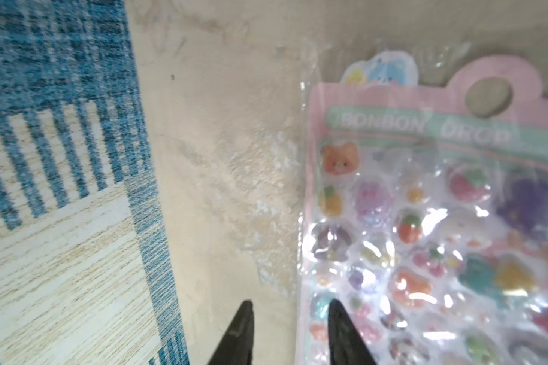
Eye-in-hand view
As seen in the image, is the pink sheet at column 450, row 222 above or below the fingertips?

above

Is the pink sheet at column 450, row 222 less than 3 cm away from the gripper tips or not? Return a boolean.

false

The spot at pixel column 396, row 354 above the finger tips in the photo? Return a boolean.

false

